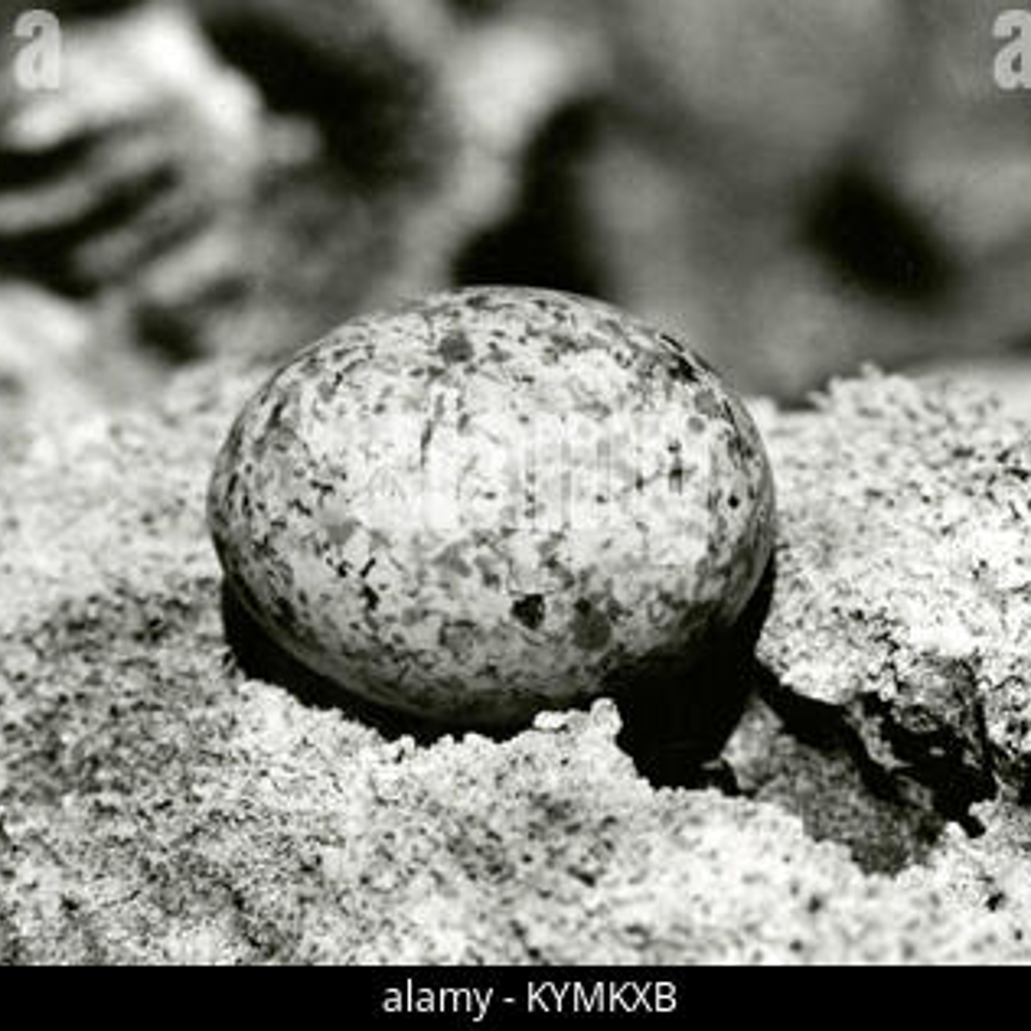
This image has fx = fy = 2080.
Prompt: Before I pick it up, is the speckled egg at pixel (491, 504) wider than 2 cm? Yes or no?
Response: Yes.

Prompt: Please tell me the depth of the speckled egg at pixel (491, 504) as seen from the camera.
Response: 0.156 m.

